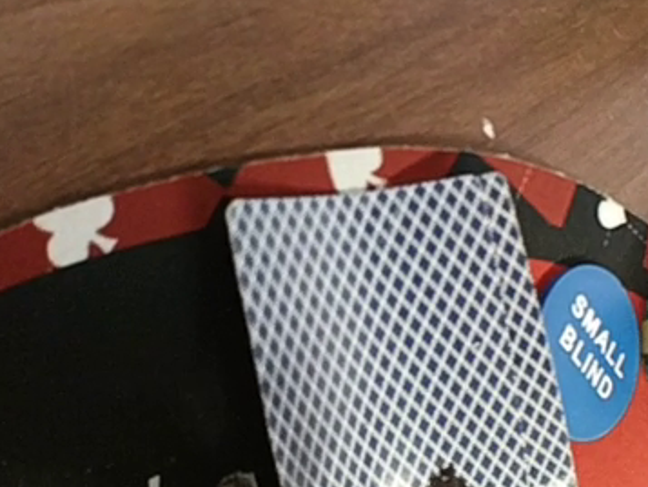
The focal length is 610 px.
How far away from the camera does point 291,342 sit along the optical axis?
0.112m

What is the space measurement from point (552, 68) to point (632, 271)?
6.8 cm

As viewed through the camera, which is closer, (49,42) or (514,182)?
(49,42)

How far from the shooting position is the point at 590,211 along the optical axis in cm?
16.6

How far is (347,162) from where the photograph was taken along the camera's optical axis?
5.11 inches

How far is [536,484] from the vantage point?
130 millimetres

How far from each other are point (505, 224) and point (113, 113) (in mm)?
87

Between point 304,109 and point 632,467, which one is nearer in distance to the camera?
point 304,109

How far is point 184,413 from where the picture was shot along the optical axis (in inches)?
4.21

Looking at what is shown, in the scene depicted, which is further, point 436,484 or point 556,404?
point 556,404

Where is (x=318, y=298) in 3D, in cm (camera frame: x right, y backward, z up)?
(-0.1, -11.7, -1.1)

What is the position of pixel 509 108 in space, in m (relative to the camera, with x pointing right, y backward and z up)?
(0.051, -0.160, 0.037)

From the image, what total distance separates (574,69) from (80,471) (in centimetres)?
17.4

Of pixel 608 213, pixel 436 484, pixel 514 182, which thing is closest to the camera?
pixel 436 484

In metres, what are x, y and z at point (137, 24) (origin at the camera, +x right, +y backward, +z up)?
(-0.038, -0.113, 0.043)

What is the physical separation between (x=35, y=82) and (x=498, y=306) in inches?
4.19

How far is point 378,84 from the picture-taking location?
0.139 meters

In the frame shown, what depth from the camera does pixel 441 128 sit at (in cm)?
14.7

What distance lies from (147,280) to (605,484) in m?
0.141

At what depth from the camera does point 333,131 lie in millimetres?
132

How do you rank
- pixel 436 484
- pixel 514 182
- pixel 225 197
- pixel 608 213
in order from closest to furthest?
pixel 436 484 < pixel 225 197 < pixel 514 182 < pixel 608 213

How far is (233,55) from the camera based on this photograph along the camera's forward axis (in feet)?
0.402
